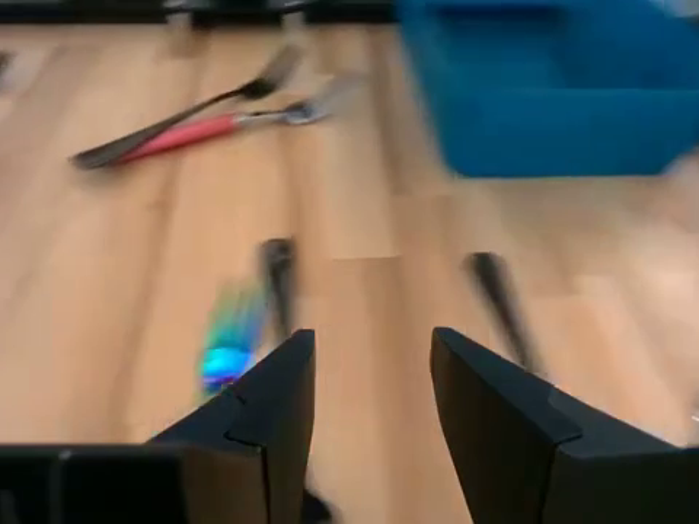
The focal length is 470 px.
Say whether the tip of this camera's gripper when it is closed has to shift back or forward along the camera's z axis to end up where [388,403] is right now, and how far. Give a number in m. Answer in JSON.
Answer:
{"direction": "forward", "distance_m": 0.103}

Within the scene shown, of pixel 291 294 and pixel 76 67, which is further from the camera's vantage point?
pixel 76 67

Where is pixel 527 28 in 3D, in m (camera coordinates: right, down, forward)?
(0.177, -0.232, 0.472)

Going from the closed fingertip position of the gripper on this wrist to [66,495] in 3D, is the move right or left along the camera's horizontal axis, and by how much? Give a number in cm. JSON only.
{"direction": "left", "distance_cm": 2.7}

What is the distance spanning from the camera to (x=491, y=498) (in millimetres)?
76

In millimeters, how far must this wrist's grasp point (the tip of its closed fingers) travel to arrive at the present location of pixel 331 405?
112

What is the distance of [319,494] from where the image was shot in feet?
0.609

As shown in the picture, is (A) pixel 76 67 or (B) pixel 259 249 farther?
(A) pixel 76 67

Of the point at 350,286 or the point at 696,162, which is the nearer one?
the point at 350,286

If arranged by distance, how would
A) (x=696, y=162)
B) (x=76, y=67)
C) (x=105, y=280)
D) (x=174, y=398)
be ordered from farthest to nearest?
1. (x=76, y=67)
2. (x=696, y=162)
3. (x=105, y=280)
4. (x=174, y=398)

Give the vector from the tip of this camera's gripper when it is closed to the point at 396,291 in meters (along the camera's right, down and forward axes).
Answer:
(0.018, -0.003, 0.144)

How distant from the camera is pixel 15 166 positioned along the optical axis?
0.305 meters

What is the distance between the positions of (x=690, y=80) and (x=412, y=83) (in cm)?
19.5

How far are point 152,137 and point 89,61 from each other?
15.1 cm

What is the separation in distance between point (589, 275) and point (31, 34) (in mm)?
509

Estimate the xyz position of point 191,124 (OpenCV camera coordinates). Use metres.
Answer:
(-0.111, -0.097, 0.328)

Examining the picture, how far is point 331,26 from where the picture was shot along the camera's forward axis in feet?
1.514

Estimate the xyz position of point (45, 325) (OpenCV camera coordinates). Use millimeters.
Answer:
(-151, 32, 228)

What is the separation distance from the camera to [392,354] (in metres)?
0.229

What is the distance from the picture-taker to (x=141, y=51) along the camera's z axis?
413 millimetres

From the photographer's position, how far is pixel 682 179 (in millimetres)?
331

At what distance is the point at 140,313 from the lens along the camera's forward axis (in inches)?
9.28

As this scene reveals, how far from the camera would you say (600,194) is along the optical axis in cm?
31.6

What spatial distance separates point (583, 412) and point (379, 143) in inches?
11.55

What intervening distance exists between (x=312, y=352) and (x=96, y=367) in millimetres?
170

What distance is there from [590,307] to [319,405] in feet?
0.505

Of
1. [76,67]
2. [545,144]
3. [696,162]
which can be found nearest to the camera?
[545,144]
